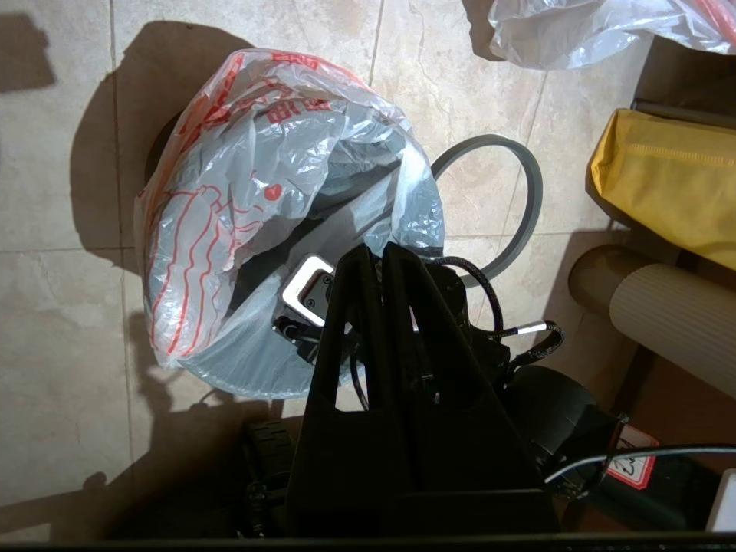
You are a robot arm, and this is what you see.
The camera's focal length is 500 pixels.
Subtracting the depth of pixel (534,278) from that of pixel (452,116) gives -234 mm.
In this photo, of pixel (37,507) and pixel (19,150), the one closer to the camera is pixel (19,150).
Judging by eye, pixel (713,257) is 816 mm from the camera.
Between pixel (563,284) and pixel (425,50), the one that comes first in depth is pixel (425,50).
